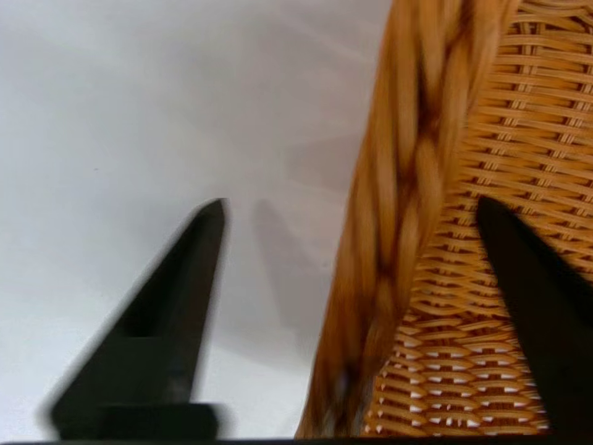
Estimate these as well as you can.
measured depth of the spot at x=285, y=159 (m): 0.16
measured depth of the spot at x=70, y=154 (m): 0.15
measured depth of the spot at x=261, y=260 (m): 0.18
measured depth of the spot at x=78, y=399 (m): 0.06
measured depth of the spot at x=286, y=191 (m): 0.16
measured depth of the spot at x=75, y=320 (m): 0.18
